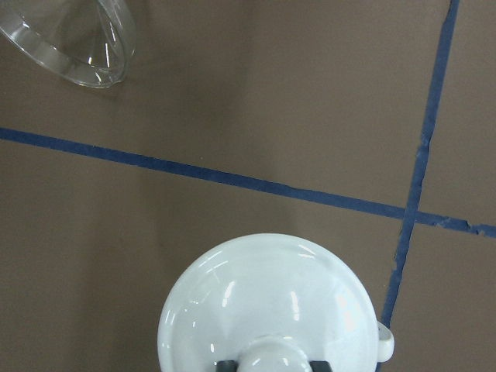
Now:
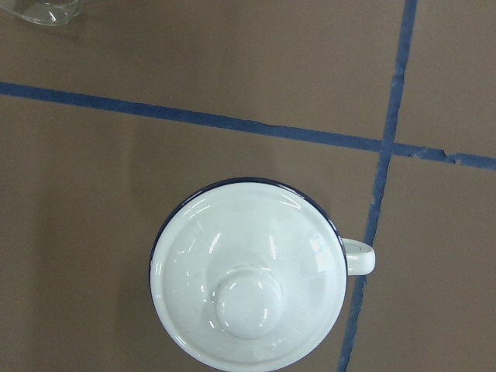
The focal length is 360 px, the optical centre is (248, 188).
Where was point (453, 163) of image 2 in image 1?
[476, 233]
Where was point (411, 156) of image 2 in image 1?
[434, 225]
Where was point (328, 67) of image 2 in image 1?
[355, 136]
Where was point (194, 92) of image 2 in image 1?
[223, 154]
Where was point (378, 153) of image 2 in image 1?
[401, 221]
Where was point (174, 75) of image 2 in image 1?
[206, 137]
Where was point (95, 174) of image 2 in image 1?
[125, 227]
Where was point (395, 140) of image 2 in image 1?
[419, 209]
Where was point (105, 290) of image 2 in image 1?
[126, 339]
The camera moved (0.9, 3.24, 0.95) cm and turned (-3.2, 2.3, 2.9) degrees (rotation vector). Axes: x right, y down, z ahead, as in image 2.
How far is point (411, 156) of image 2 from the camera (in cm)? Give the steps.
Match in image 1: (434, 225)
Lens distortion: small
With the camera's turn undone = (434, 225) rotated by (3.2, -2.3, -2.9) degrees = (417, 195)
Shift in y = 195 − 156 = 39 px
Pixels from centre = 195 − 188 = 7 px
Depth = (focal length × move down − pixels from centre × move ahead) ÷ shift = (360 × 3.24 − 7 × 0.95) ÷ 39 = (1166.4 − 6.65) ÷ 39 = 1159.75 ÷ 39 = 29.7 cm
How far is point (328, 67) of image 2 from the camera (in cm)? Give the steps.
Match in image 1: (355, 136)
Lens distortion: small
With the camera's turn undone = (355, 136) rotated by (3.2, -2.3, -2.9) degrees = (337, 111)
Shift in y = 111 − 67 = 44 px
Pixels from centre = 111 − 188 = -77 px
Depth = (focal length × move down − pixels from centre × move ahead) ÷ shift = (360 × 3.24 − (-77) × 0.95) ÷ 44 = (1166.4 − (-73.15)) ÷ 44 = 1239.55 ÷ 44 = 28.2 cm
